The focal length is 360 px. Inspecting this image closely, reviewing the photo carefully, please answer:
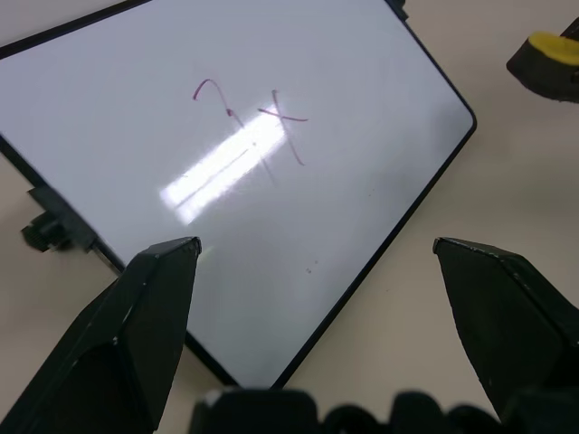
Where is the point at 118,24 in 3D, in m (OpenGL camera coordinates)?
(-0.088, 0.100, -0.181)

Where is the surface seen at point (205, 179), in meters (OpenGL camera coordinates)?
(-0.042, 0.021, -0.183)

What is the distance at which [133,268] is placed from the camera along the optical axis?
7.2 cm

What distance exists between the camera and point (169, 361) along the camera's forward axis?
77mm

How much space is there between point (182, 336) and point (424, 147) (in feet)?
0.750

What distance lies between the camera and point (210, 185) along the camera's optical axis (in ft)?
0.601

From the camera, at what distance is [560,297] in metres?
0.065

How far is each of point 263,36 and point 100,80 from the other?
0.333ft

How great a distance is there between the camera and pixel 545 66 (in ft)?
0.568

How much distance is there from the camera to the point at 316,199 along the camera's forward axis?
21.0 centimetres

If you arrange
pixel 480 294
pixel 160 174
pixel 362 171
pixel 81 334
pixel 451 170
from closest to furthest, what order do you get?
1. pixel 81 334
2. pixel 480 294
3. pixel 160 174
4. pixel 362 171
5. pixel 451 170

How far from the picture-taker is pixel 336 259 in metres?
0.206

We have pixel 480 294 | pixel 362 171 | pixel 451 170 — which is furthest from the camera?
pixel 451 170

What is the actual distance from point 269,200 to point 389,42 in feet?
0.567

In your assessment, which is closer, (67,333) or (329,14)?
(67,333)

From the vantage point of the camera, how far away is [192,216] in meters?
0.175

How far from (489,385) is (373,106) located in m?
0.208

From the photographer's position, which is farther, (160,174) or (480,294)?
(160,174)

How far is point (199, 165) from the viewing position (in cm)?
18.3

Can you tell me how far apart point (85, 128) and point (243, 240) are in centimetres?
9.0

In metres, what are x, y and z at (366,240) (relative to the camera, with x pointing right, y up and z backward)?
(0.047, -0.012, -0.219)

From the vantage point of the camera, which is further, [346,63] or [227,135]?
[346,63]

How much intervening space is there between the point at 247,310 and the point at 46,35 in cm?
16.1
